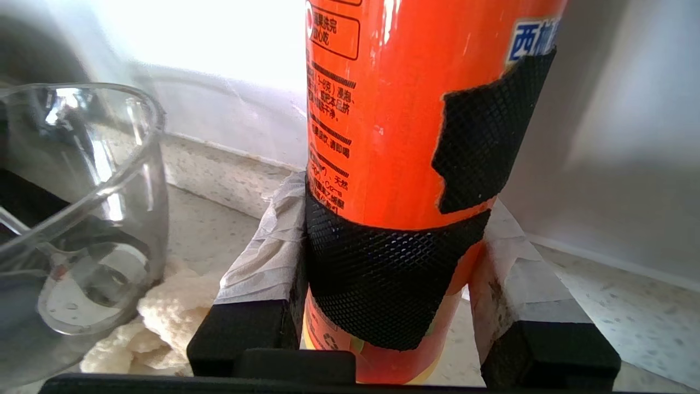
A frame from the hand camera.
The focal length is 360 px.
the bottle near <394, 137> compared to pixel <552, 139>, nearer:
The bottle near <394, 137>.
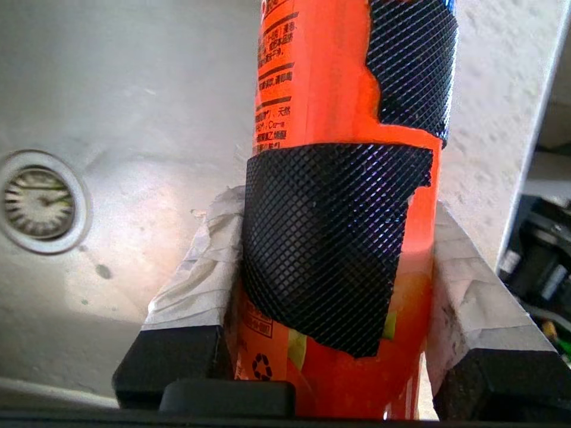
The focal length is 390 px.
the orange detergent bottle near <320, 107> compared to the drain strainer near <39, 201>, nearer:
The orange detergent bottle.
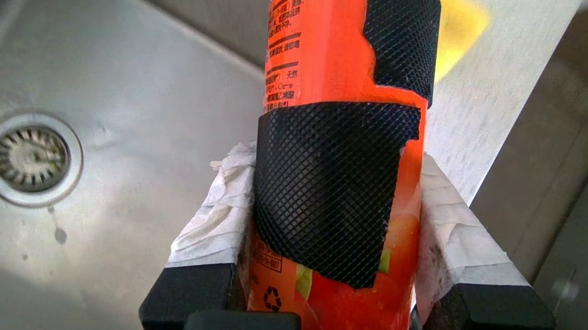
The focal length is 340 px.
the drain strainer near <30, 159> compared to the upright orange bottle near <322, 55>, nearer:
The upright orange bottle.
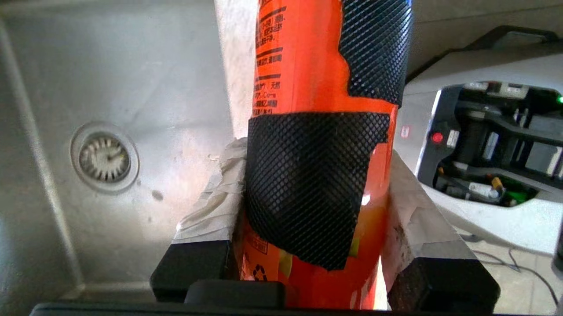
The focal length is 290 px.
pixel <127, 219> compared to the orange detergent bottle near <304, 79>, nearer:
The orange detergent bottle near <304, 79>.
